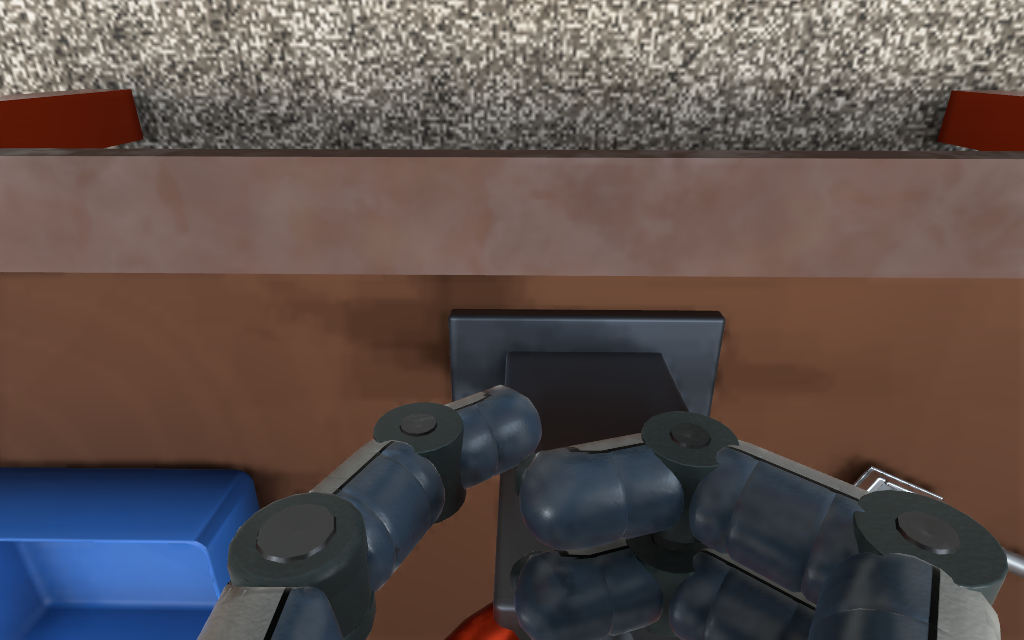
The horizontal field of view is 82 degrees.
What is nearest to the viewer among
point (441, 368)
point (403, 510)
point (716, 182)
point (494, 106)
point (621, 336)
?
point (403, 510)

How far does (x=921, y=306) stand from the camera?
0.33 metres

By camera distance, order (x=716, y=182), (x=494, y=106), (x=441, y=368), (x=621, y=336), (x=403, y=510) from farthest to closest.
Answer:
(x=494, y=106) → (x=441, y=368) → (x=621, y=336) → (x=716, y=182) → (x=403, y=510)

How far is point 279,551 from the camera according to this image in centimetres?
7.3

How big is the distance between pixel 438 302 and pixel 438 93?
85.9 cm

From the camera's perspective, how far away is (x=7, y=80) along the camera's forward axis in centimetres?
108.8

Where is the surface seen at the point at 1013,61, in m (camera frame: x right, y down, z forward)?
(0.896, -0.462, 1.046)

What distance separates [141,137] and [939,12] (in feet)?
4.81

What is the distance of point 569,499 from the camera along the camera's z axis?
75 mm

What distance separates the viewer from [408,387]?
1.177 ft

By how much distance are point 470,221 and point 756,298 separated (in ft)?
0.55

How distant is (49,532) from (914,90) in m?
1.35

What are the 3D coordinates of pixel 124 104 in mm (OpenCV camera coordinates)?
(-709, -394, 1072)

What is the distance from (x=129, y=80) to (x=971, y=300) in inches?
51.18

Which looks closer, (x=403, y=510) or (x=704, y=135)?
(x=403, y=510)

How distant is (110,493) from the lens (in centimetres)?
36.2

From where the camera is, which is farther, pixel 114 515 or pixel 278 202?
pixel 114 515

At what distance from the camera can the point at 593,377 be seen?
309 millimetres

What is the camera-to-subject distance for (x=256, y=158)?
0.930 feet

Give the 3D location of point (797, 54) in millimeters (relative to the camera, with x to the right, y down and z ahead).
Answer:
(510, -475, 1047)

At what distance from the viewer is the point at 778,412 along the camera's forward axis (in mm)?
362

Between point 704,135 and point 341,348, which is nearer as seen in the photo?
point 341,348

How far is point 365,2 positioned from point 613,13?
434 millimetres
